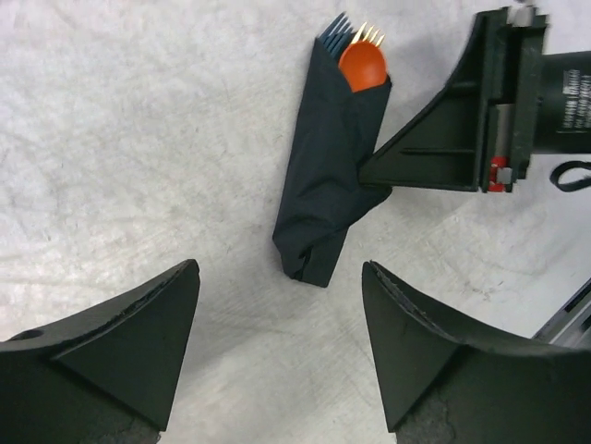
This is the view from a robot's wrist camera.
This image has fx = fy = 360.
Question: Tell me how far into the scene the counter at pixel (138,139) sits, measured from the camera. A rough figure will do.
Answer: ~9 inches

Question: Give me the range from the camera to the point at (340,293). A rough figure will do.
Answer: ~10 inches

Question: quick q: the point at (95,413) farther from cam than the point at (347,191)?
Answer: no

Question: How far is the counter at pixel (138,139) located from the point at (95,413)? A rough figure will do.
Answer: ~7 inches

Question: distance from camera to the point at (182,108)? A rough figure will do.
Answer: ~9 inches

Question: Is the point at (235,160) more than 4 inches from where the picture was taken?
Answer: yes

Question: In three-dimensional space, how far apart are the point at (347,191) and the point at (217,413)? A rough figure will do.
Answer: ~6 inches

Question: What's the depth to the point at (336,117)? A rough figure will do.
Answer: ~10 inches

